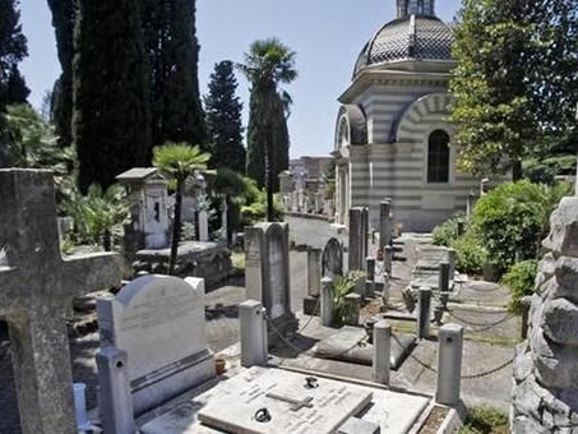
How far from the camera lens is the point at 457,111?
17523 mm

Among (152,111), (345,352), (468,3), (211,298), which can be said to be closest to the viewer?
(345,352)

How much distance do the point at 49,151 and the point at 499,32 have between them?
17.9m

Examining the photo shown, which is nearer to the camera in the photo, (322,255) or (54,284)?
(54,284)

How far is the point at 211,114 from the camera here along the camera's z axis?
1534 inches

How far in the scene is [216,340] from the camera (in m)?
8.63

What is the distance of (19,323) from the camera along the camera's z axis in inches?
118

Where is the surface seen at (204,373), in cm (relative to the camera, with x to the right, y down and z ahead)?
(-124, 234, 615)

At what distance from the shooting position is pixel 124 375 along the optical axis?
4.77 m

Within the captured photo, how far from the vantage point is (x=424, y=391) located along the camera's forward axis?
5.62m

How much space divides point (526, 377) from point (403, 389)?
195 cm

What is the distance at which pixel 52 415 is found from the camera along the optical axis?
3.08 m

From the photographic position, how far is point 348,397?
5055mm

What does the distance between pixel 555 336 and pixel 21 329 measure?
4424mm

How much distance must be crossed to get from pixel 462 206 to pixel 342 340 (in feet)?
59.1

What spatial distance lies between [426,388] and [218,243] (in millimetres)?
10424

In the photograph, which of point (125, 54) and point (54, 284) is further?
point (125, 54)

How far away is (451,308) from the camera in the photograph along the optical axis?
9.43 m

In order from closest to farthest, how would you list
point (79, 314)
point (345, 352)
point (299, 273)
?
point (345, 352) → point (79, 314) → point (299, 273)

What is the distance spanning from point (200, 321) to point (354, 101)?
23264 millimetres

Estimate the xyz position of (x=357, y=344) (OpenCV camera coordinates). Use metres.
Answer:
(1.25, 2.27, 7.10)

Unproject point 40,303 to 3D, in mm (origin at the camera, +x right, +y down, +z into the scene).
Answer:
(-1759, 615, 3047)

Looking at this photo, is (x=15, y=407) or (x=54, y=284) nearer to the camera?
(x=54, y=284)
